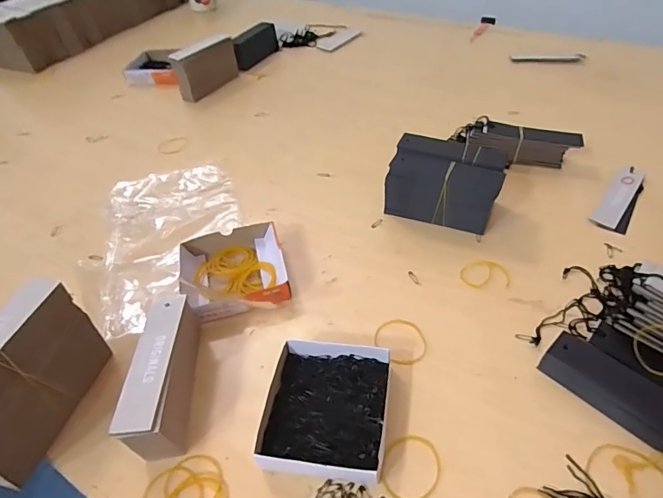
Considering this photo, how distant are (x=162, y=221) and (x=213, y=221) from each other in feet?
0.213

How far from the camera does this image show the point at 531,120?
677 mm

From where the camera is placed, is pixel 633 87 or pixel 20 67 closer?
pixel 633 87

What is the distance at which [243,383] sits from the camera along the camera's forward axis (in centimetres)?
40.2

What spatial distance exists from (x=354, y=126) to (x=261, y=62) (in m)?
0.316

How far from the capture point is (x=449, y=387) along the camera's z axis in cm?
37.3

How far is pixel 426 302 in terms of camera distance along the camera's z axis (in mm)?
444

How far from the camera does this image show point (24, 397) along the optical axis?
1.136ft

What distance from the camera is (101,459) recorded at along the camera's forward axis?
368 millimetres

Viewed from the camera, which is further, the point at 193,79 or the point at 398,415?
the point at 193,79

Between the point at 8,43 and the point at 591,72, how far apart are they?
3.618ft

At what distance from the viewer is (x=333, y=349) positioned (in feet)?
1.304

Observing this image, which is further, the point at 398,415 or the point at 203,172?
the point at 203,172

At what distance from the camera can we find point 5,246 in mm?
584

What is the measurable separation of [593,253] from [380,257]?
0.770 feet

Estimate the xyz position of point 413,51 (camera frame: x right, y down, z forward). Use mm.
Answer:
(173, -413, 899)

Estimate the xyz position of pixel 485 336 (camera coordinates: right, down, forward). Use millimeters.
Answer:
(147, 83, 405)

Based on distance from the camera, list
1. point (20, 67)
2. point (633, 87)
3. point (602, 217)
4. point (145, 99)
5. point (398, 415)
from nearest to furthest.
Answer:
point (398, 415) → point (602, 217) → point (633, 87) → point (145, 99) → point (20, 67)

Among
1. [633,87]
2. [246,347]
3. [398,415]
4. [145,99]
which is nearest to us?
[398,415]

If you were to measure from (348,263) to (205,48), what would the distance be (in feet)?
1.710

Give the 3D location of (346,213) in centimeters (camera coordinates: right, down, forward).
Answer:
(2.0, -4.6, 55.7)

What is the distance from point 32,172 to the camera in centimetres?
67.5

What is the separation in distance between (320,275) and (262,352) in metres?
0.110
